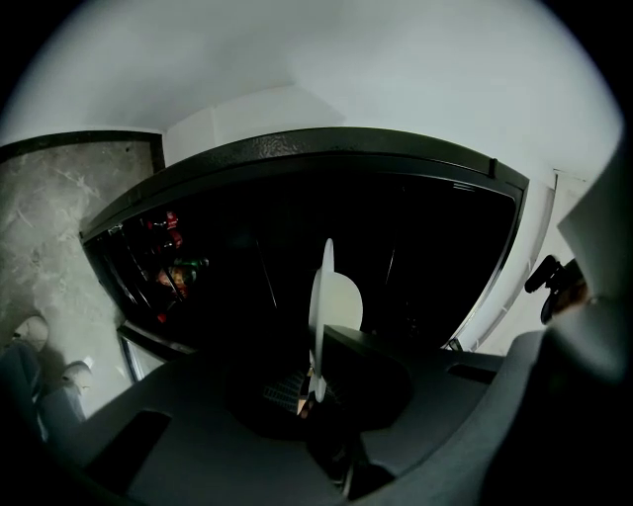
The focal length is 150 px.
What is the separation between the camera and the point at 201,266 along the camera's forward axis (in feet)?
1.26
